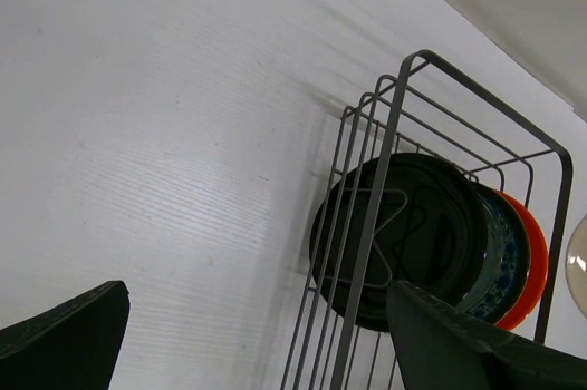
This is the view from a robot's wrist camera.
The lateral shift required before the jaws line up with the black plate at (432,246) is 5.2 in to the right.
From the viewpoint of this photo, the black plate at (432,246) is 13.4 in away.
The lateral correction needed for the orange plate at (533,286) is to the right.
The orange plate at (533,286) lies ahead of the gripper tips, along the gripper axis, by 4.4 in.
